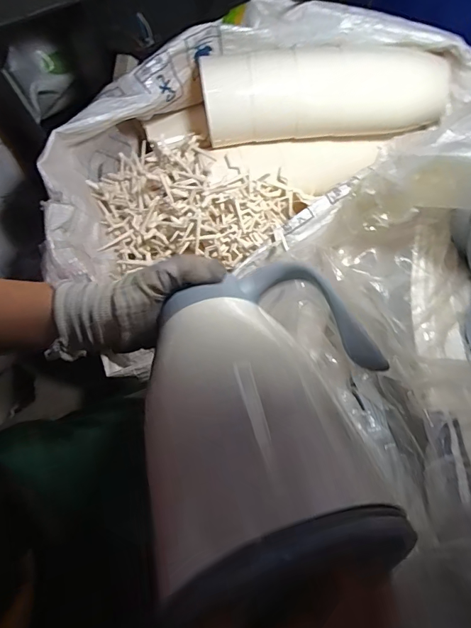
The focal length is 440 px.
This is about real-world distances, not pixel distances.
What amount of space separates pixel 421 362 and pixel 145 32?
63.5 centimetres

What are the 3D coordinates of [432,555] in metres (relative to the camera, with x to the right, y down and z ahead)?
(0.190, 0.230, 0.427)

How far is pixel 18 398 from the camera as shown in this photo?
795 mm

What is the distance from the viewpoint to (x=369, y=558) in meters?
0.221

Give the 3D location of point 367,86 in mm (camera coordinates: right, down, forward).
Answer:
(204, -350, 639)

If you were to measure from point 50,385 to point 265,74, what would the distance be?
0.604 meters

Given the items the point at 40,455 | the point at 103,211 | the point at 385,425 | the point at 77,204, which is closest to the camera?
the point at 40,455

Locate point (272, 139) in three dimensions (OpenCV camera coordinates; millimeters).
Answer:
(63, -300, 725)

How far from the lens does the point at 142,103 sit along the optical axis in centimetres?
65.1

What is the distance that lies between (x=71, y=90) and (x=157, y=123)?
268 mm

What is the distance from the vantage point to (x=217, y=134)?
0.703 meters

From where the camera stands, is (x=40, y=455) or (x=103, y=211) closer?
(x=40, y=455)

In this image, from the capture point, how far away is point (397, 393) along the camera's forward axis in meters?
0.577

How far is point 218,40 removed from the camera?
0.664 m

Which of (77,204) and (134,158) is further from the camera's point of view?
(134,158)

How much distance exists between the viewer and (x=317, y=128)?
0.696m

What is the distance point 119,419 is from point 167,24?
0.731 m

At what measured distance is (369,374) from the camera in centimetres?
63.1

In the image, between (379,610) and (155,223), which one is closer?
(379,610)

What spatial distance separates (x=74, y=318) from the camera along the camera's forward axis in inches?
14.49

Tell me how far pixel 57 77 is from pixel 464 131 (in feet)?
2.495

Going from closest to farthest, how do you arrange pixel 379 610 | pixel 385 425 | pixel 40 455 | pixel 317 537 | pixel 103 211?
pixel 317 537
pixel 379 610
pixel 40 455
pixel 385 425
pixel 103 211

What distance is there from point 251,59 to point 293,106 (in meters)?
0.094
